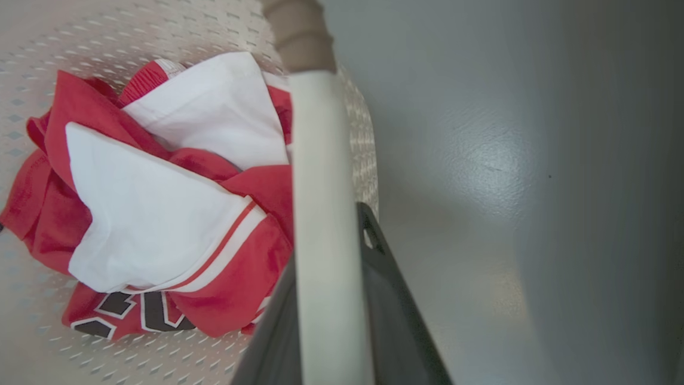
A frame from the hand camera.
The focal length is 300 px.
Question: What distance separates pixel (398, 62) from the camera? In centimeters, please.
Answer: 19.4 cm

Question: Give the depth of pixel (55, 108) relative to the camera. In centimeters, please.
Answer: 15.6 cm

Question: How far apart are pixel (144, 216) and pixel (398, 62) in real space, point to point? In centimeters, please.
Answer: 18.3 cm

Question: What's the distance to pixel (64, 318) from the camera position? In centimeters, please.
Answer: 18.4 cm

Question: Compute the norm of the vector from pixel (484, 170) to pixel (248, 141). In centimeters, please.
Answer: 15.0 cm

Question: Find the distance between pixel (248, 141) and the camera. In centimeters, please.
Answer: 17.5 cm

